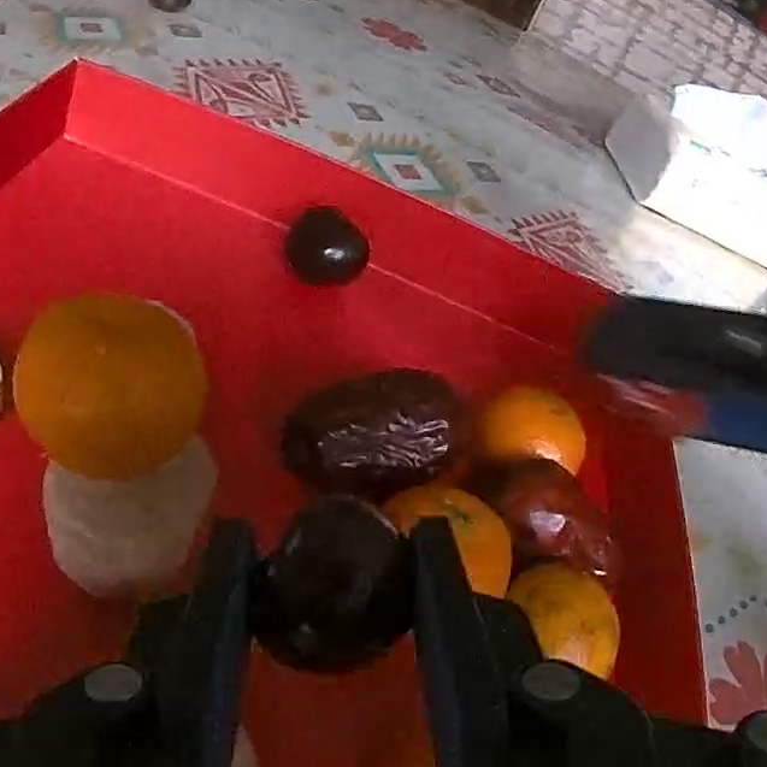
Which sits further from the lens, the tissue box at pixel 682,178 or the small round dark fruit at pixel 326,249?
The tissue box.

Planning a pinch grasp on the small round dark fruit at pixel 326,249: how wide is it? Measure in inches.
1.1 in.

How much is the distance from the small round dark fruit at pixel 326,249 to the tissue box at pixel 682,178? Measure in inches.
11.4 in.

